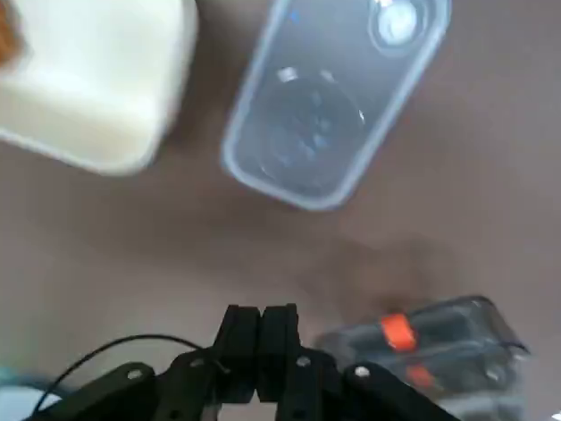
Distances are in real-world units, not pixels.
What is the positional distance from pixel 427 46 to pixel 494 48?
0.05 meters

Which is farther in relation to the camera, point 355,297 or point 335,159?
point 355,297

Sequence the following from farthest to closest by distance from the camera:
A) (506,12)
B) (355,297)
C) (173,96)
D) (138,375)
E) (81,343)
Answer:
(81,343) > (355,297) > (506,12) > (173,96) > (138,375)

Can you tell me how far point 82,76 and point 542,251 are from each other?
1.362 feet

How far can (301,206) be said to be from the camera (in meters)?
0.31

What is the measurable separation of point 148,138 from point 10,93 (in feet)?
0.37

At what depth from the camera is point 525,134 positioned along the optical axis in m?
0.27

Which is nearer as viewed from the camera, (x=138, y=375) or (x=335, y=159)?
(x=138, y=375)

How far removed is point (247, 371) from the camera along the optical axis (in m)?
0.11

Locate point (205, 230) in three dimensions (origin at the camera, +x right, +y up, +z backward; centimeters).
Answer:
(-7.1, -1.9, -33.1)

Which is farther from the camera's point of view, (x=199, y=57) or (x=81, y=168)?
(x=81, y=168)

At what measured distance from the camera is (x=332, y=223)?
12.62 inches

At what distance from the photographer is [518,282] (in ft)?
1.13

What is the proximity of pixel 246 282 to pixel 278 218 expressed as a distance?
3.45 inches

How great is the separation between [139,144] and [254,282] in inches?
7.97

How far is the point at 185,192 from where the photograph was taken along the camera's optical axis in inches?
12.27

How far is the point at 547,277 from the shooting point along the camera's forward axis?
0.34 metres

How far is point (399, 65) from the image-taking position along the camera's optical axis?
0.817 feet

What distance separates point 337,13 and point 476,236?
23.1 cm

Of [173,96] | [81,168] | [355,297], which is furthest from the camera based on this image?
[355,297]

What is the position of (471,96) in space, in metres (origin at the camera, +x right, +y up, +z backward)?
(0.144, 0.086, -0.258)

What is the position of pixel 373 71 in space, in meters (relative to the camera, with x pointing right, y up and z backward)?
(0.068, 0.101, -0.252)

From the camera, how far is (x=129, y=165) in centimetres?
19.6
